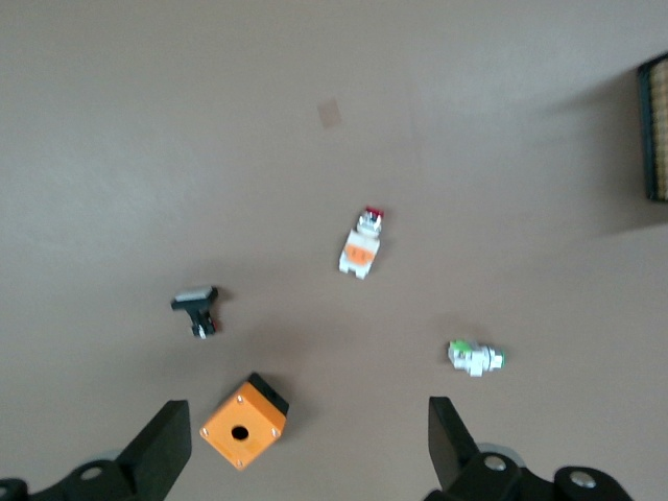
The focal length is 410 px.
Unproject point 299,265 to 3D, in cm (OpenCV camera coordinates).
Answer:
(-4.8, 1.3, 50.9)

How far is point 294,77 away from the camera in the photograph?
467 millimetres

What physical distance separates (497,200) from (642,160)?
0.170 metres

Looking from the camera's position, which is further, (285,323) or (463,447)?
(285,323)

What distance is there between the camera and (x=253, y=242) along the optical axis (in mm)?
507

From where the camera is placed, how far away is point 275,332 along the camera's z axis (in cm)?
52.9

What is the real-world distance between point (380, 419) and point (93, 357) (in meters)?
0.400

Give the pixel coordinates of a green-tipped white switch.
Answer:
(476, 356)

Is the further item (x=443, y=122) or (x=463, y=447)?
(x=443, y=122)

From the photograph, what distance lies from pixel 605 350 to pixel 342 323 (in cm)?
33.6

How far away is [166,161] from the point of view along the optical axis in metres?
0.493

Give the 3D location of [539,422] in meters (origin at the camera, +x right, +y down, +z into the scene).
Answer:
(0.268, 0.222, 0.533)

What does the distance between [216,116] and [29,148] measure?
0.241 metres

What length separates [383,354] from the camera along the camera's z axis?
526 mm

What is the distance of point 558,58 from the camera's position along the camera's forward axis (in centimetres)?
44.8

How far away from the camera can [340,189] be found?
1.603 feet

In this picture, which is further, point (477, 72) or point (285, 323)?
point (285, 323)

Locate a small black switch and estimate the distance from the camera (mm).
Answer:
[195, 311], 499 mm

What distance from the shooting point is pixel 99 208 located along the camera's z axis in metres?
0.508
